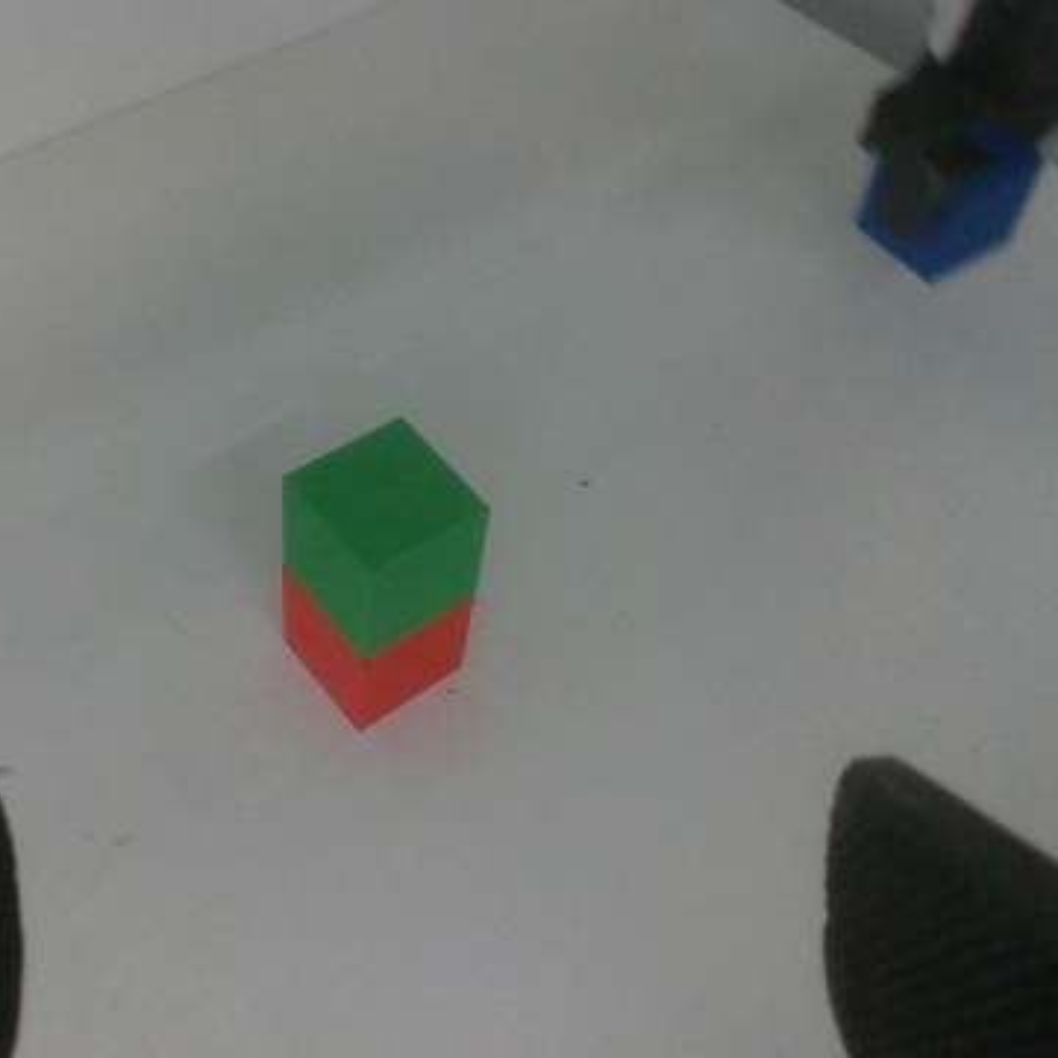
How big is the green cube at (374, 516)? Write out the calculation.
True size ≈ 6.9 cm
Edge pixels: (334, 449), (434, 616)
Apparent size = √((434 - 334)² + (616 - 449)²) = 195 px
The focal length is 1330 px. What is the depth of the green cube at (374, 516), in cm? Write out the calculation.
Distance from the camera = focal length × true size / apparent size = 1330 × 6.9 / 195 = 47.1 cm
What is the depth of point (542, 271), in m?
0.676
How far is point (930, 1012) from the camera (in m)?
0.099
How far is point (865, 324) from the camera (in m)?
0.653
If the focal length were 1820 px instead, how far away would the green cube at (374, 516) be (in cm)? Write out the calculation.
Distance from the camera = focal length × true size / apparent size = 1820 × 6.9 / 195 = 64.4 cm
